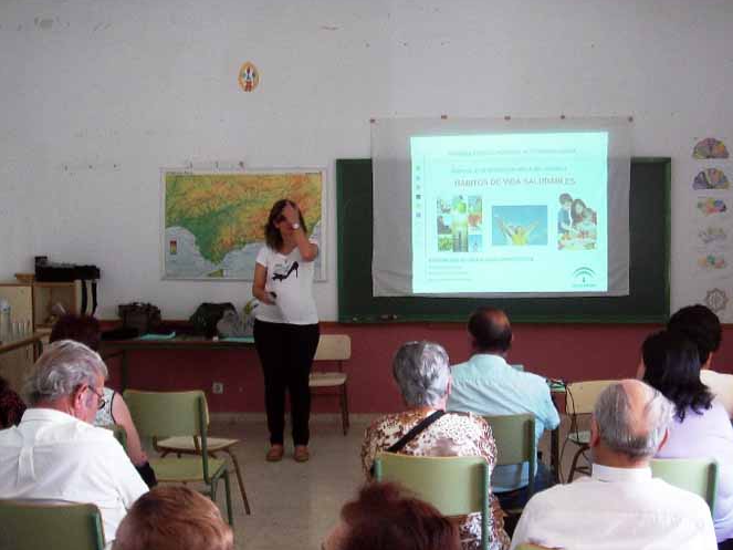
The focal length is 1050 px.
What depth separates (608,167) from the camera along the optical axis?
747 centimetres

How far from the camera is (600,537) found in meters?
2.36

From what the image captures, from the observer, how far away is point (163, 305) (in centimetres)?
783

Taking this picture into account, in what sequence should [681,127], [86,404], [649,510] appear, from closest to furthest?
1. [649,510]
2. [86,404]
3. [681,127]

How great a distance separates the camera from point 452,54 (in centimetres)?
754

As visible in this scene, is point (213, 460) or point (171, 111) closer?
point (213, 460)

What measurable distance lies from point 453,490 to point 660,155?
4.82m

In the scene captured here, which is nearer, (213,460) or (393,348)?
(213,460)

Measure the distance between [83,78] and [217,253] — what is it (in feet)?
5.33

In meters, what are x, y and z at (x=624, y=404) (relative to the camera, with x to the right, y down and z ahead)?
(0.62, 0.31, 2.49)

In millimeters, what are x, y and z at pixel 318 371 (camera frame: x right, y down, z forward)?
(-350, 710, 7699)

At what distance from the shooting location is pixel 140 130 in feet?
25.6

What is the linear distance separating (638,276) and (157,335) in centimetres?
347

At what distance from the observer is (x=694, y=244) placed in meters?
7.45

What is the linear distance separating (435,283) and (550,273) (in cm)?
83

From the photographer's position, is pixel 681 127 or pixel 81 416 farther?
pixel 681 127

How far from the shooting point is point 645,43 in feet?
24.4

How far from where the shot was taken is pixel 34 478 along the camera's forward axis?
2.99 m

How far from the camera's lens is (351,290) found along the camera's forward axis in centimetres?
767

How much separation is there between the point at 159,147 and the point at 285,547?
383cm

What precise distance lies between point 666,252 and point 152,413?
421cm

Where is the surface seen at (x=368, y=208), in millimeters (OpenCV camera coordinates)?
(17, -480, 7632)

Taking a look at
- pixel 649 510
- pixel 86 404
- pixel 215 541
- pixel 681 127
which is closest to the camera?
pixel 215 541
